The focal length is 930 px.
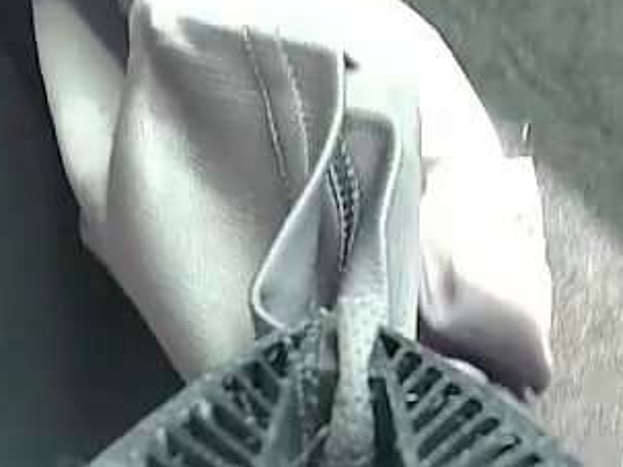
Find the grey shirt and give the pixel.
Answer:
[202,126]

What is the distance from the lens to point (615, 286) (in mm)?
313

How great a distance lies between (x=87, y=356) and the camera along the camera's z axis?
0.303m

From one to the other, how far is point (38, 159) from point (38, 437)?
0.087 metres

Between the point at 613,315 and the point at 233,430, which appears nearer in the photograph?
the point at 233,430

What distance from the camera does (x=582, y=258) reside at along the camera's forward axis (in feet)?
1.026

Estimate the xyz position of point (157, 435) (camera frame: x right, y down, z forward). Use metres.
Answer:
(-0.017, 0.023, 0.108)

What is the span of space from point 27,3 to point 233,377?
0.227 m

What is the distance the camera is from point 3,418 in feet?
0.988

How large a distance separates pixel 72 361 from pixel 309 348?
0.188m

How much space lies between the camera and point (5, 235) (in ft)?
1.000

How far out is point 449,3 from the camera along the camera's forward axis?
31.6cm

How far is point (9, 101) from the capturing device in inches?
12.12

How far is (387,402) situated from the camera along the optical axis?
0.121m

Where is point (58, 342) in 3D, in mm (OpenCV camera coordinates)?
(-79, 34, 303)

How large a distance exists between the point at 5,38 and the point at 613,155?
0.678 feet
